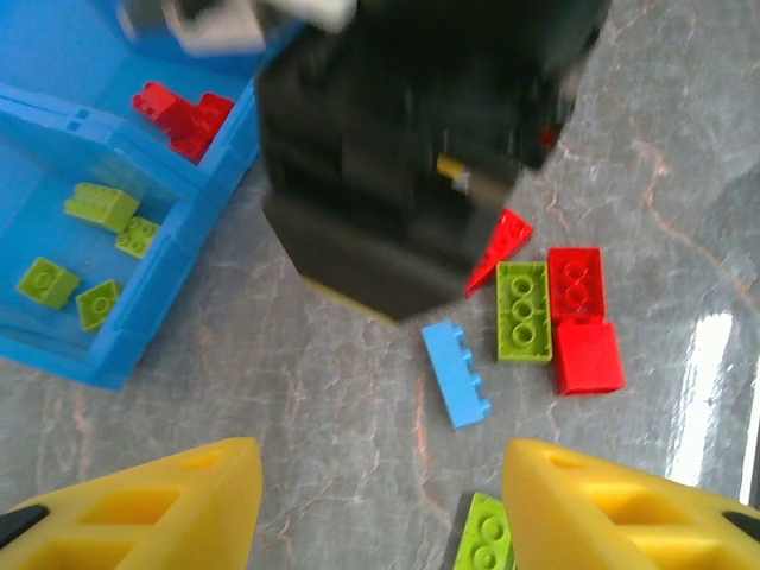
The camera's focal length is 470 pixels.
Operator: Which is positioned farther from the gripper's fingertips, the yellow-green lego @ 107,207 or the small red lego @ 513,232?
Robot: the yellow-green lego
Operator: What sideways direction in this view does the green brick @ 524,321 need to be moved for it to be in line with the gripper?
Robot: left
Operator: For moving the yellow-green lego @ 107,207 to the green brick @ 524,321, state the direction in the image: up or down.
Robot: down
